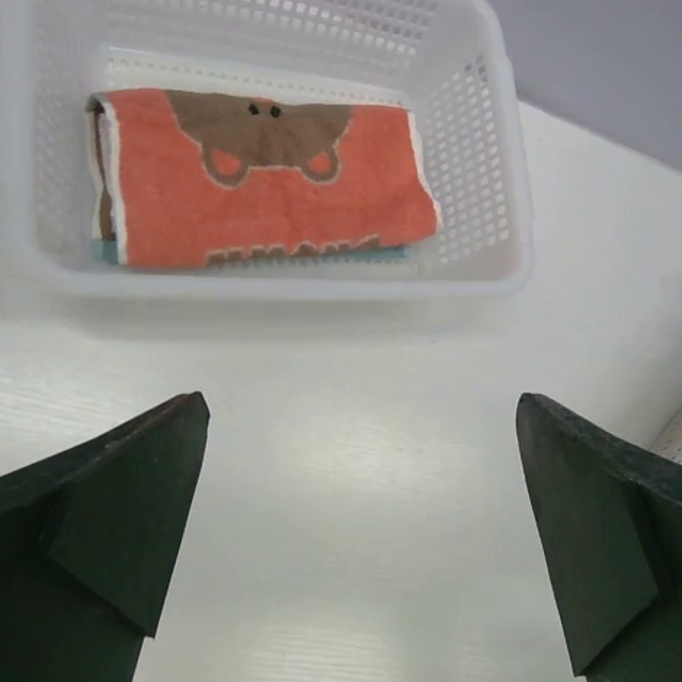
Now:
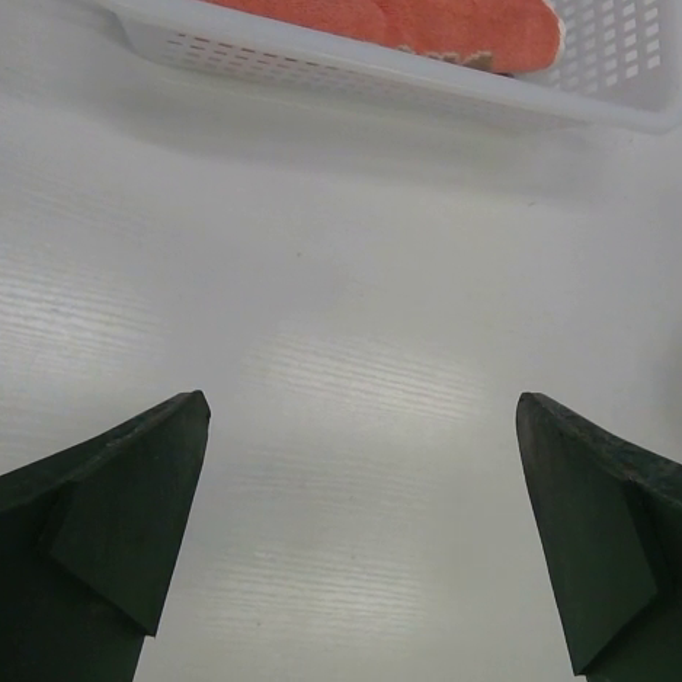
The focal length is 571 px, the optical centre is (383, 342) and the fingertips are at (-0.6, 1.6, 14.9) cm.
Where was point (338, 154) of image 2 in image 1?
[257, 331]
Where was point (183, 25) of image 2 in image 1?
[122, 292]
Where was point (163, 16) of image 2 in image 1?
[105, 290]
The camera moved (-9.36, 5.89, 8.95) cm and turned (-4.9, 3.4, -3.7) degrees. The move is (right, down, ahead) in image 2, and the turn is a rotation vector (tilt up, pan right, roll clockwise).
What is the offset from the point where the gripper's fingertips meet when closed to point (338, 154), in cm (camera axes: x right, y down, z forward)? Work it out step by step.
Same point in image 1: (257, 331)
Lens distortion: small
With the camera's turn undone = (257, 331) rotated by (4.9, -3.4, 3.7) degrees = (223, 272)
Shift in y = 272 − 154 = 118 px
Pixels from centre = 272 − 342 = -70 px
Depth = (focal length × move down − pixels from centre × move ahead) ÷ shift = (571 × 5.89 − (-70) × 8.95) ÷ 118 = (3363.19 − (-626.5)) ÷ 118 = 3989.69 ÷ 118 = 33.8 cm
Right of the camera = (x − centre x) × depth ÷ focal length = (338 − 383) × 33.8 ÷ 571 = -2.7 cm
Down from the camera = (y − centre y) × depth ÷ focal length = (154 − 342) × 33.8 ÷ 571 = -11.1 cm
Offset = (right, down, depth) − fingertips = (-2.7, -11.1, 33.8) − (-0.6, 1.6, 14.9) = (-2.1, -12.7, 18.9) cm
Is that point where the fingertips would close? no
